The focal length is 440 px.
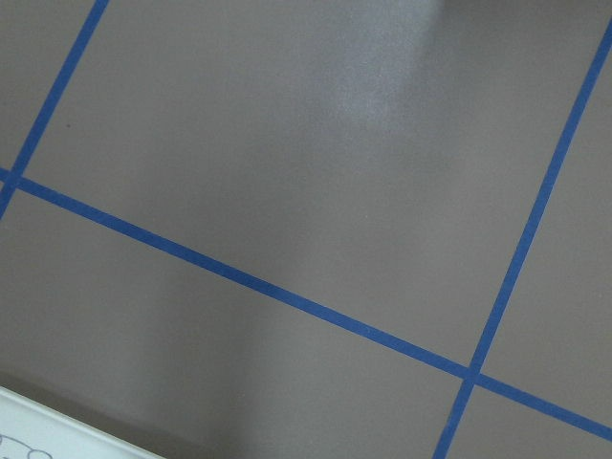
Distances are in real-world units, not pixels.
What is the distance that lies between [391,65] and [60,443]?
0.403 meters

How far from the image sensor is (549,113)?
37.8cm

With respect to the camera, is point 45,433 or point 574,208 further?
point 574,208

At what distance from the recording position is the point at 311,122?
367 mm

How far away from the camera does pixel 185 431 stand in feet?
1.148

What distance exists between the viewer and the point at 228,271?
0.358 metres

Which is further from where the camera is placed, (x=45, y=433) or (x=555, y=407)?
(x=555, y=407)

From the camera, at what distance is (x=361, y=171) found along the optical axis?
0.367 meters

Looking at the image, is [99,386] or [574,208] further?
[574,208]

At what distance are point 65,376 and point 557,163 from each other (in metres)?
0.440

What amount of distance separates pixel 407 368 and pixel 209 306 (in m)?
0.169

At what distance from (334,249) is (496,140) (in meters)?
0.167

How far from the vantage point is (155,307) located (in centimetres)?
35.3

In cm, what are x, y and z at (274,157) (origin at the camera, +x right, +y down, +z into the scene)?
(-2.6, -5.8, 36.4)

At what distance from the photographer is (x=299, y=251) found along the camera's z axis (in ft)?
1.186

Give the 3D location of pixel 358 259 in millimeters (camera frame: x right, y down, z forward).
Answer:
(43, 26, 364)

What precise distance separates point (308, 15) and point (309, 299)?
238mm

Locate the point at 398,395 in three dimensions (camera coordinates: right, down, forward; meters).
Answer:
(0.075, 0.137, 0.360)

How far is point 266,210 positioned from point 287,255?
1.60 inches

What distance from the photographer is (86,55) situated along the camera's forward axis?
36.0cm

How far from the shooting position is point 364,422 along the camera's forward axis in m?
0.358
